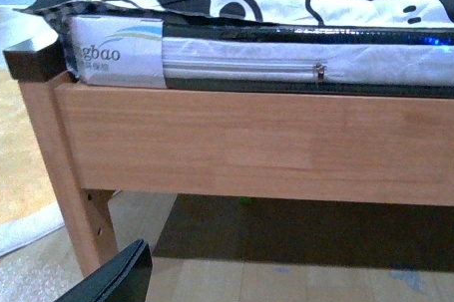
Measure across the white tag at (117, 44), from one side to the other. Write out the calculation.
Actual span ≈ 8.3 cm
Edges: (116, 84), (119, 17)
Span in pixels = √((119 - 116)² + (84 - 17)²) = 67 px
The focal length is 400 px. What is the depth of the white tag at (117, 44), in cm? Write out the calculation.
Depth = focal length × actual span / span in pixels = 400 × 8.3 / 67 = 49.6 cm
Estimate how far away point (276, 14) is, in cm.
49.6
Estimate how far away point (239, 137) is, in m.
0.54
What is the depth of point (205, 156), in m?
0.56
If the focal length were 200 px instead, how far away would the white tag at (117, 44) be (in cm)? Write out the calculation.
Depth = focal length × actual span / span in pixels = 200 × 8.3 / 67 = 24.8 cm
